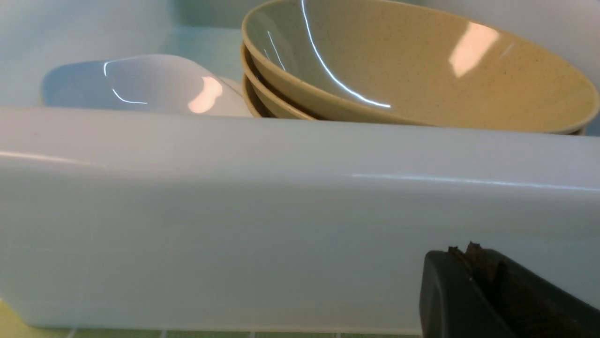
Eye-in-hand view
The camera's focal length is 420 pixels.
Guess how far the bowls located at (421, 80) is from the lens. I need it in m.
Depth: 0.366 meters.

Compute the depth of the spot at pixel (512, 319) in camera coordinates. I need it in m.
I'd estimate 0.089 meters.

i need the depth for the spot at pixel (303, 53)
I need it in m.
That's 0.347 meters.

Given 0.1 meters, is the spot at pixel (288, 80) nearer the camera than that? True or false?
false

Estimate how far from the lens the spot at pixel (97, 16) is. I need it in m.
I'd estimate 0.365 meters.

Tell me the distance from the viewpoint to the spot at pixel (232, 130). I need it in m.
Estimated at 0.150 meters.

